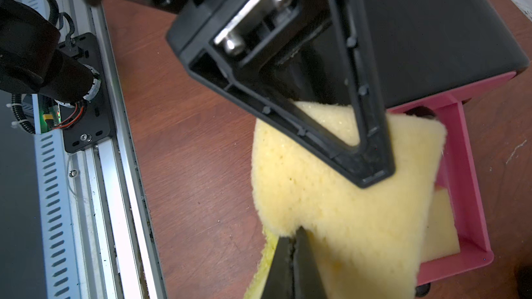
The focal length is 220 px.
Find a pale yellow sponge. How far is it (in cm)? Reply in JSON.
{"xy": [366, 226], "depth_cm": 8.2}
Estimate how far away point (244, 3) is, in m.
0.07
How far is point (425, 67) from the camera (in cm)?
16.3
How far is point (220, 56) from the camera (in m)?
0.07
